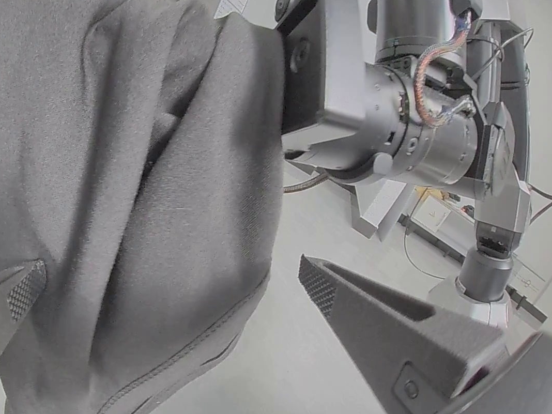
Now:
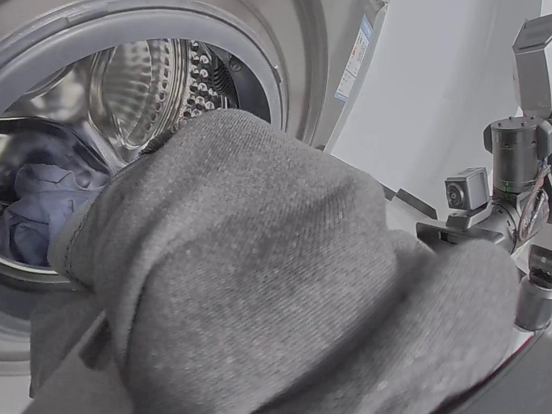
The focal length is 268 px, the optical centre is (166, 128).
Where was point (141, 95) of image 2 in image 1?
hidden
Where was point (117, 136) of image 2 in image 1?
hidden
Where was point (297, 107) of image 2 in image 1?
hidden
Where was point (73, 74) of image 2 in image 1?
out of view
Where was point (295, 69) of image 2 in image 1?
out of view
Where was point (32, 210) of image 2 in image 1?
out of view
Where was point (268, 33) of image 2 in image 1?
out of view
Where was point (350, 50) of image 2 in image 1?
out of view
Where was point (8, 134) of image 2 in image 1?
out of view
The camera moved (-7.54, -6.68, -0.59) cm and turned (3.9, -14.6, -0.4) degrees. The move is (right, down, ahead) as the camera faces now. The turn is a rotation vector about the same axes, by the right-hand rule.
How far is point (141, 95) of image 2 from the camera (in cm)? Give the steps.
Match in image 1: hidden, so can't triangulate
Depth ≈ 52.8 cm
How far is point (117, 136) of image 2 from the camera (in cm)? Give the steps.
Match in image 1: hidden, so can't triangulate
Depth ≈ 52.2 cm
